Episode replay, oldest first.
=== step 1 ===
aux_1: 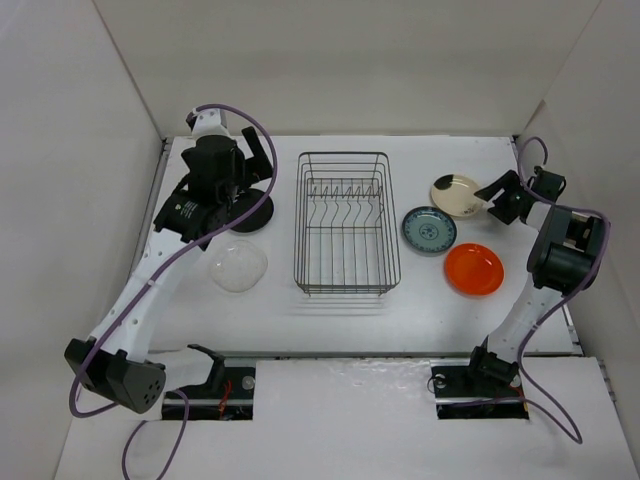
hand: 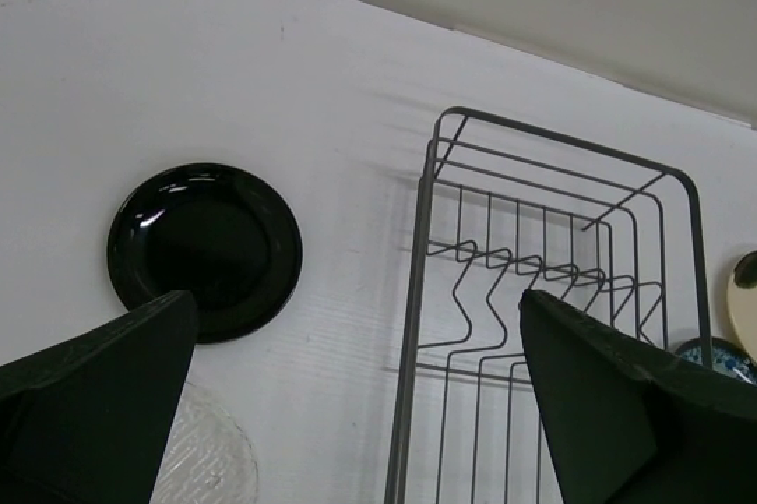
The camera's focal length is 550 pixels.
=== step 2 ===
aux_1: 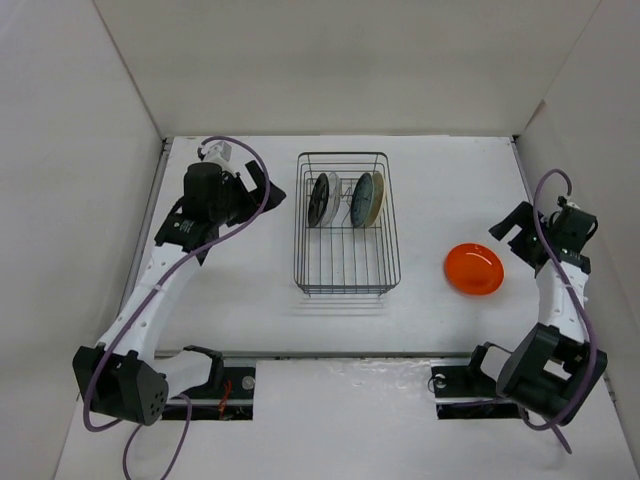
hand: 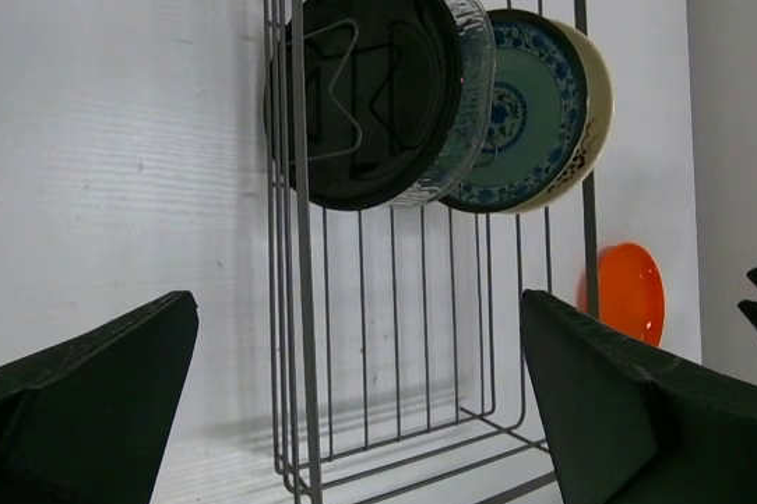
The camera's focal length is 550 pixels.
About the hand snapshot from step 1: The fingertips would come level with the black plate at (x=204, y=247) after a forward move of 19.5 cm.
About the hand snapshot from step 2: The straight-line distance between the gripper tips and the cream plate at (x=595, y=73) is 31.1 cm.
